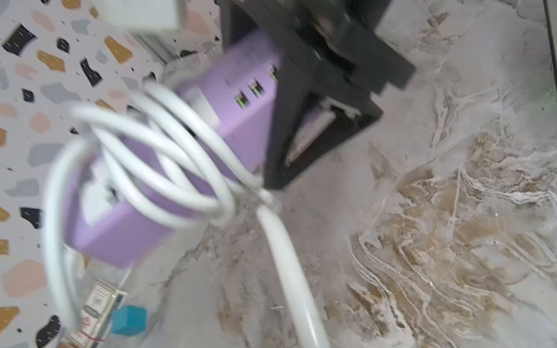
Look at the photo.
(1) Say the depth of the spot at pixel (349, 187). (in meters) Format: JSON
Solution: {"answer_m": 0.423}
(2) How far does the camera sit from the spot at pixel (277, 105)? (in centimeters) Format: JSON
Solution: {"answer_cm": 18.3}
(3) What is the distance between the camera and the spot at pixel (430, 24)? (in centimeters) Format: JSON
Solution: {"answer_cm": 48.9}
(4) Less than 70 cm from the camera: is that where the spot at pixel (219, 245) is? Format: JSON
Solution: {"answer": true}
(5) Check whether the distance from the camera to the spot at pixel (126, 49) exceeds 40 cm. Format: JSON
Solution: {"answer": true}
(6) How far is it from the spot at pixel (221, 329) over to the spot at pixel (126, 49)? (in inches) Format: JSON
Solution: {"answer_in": 24.4}
